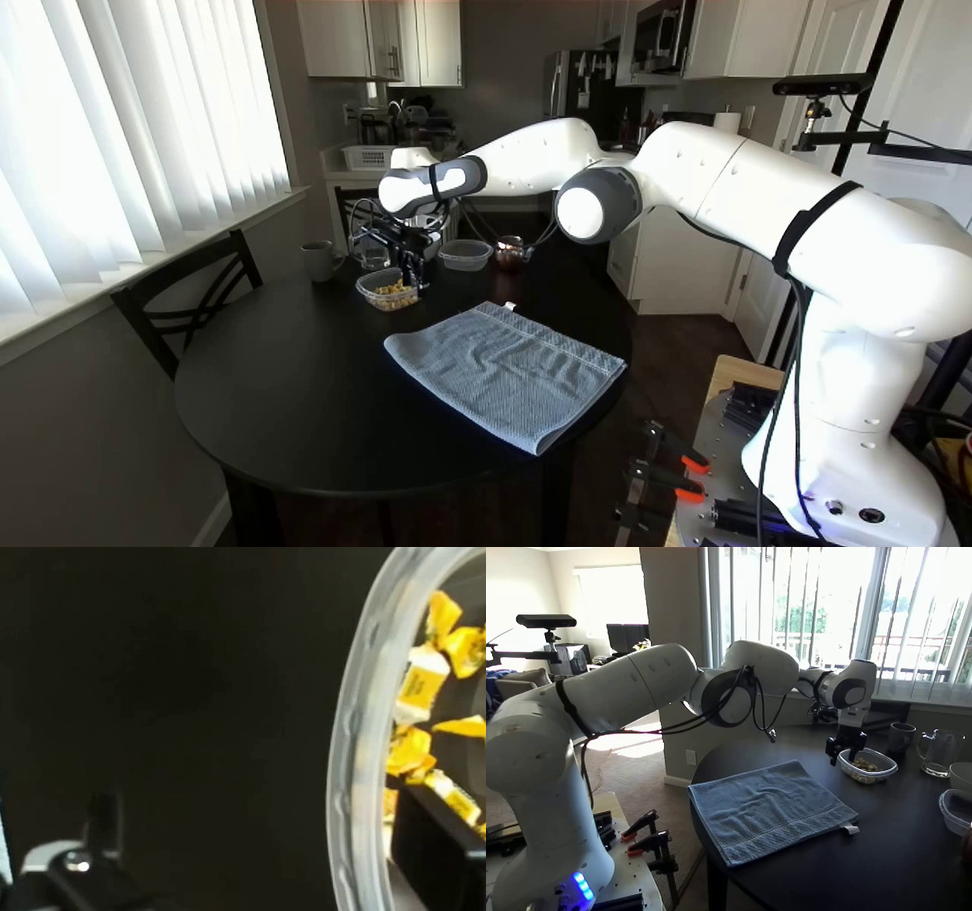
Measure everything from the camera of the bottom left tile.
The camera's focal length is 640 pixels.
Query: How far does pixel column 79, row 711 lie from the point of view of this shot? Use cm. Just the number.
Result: 21.9
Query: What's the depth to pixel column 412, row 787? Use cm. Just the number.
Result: 16.5
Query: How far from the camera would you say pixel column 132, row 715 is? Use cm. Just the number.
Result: 22.3
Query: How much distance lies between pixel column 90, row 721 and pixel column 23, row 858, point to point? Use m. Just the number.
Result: 0.059
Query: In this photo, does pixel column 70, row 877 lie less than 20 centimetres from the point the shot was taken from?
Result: yes
